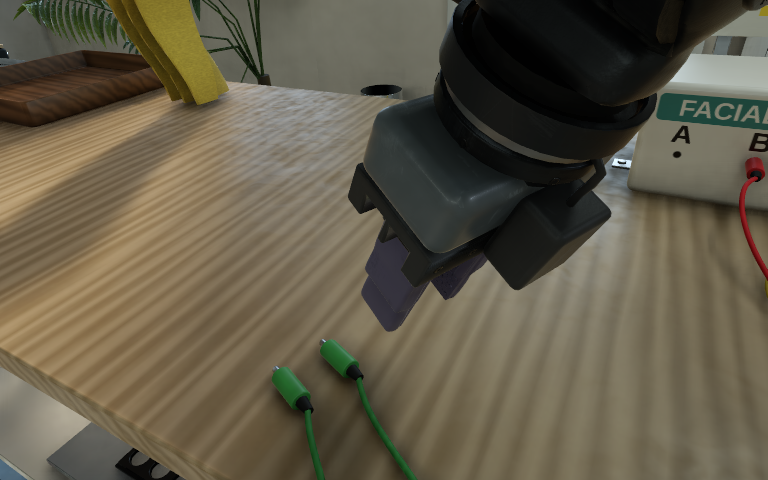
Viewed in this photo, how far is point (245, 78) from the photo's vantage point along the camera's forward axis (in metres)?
2.93

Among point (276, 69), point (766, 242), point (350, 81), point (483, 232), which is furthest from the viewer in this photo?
point (276, 69)

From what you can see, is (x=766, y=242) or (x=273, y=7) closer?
(x=766, y=242)

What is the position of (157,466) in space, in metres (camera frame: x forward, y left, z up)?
(0.688, 0.316, -0.316)

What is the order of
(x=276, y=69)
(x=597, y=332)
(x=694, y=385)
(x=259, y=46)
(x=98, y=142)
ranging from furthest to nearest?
(x=276, y=69) → (x=259, y=46) → (x=98, y=142) → (x=597, y=332) → (x=694, y=385)

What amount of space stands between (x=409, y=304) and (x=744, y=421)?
0.724 feet

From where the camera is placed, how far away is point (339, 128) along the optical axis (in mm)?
774

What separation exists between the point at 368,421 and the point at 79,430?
685mm

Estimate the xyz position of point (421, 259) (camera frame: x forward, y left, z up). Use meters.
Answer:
(0.173, -0.013, -0.007)

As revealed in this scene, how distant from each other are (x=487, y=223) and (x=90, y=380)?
1.037ft

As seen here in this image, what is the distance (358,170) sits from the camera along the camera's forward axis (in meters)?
0.19

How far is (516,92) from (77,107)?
99.3cm

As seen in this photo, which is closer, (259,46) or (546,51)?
(546,51)

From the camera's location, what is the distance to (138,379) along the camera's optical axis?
343mm

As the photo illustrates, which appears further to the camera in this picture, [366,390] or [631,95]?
[366,390]

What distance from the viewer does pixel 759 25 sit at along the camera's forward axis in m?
0.58

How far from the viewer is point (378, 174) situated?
17.5cm

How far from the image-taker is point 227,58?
2.92m

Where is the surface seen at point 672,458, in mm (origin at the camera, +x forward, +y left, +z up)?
(273, -160, -121)

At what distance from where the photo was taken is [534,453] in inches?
11.03

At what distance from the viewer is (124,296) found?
1.399ft

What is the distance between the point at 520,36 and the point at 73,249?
0.51 meters

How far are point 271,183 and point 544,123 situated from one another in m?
0.51
